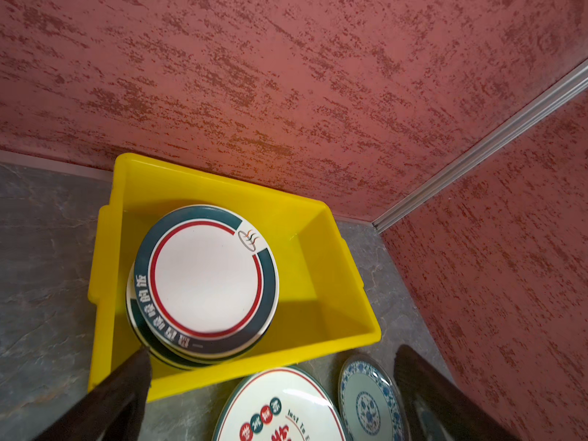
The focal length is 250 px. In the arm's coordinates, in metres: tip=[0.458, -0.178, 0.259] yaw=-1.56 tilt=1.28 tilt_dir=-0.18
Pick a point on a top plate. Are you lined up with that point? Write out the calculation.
Top plate: at (205, 273)
Spot straight below the gripper: (137, 430)
Offset right in the picture ≈ 0.023 m
Offset up in the picture ≈ 0.148 m
Picture right, in the arm's axes = (cos(yaw), sin(yaw)) = (cos(-1.56), sin(-1.56)) = (0.011, -1.000)
Picture up, in the arm's axes = (-sin(yaw), cos(yaw)) = (1.000, 0.011)
Move = offset right · picture right + offset up · picture up = 0.023 · (0.011, -1.000) + 0.148 · (1.000, 0.011) = (0.148, -0.021) m
Target = tip + move = (0.458, -0.178) + (0.148, -0.021) = (0.606, -0.199) m
Distance to move = √(0.148² + (-0.021)²) = 0.149 m
Lined up (within 0.02 m)? 0.149 ≥ 0.02, so no
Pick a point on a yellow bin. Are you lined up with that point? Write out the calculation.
Yellow bin: at (325, 322)
Spot straight below the gripper: (137, 430)
Offset right in the picture ≈ 0.265 m
Offset up in the picture ≈ 0.152 m
Picture right, in the arm's axes = (cos(yaw), sin(yaw)) = (cos(-1.56), sin(-1.56)) = (0.011, -1.000)
Picture up, in the arm's axes = (-sin(yaw), cos(yaw)) = (1.000, 0.011)
Move = offset right · picture right + offset up · picture up = 0.265 · (0.011, -1.000) + 0.152 · (1.000, 0.011) = (0.155, -0.263) m
Target = tip + move = (0.458, -0.178) + (0.155, -0.263) = (0.613, -0.441) m
Distance to move = √(0.155² + (-0.263)²) = 0.305 m
Lined up (within 0.02 m)? 0.305 ≥ 0.02, so no
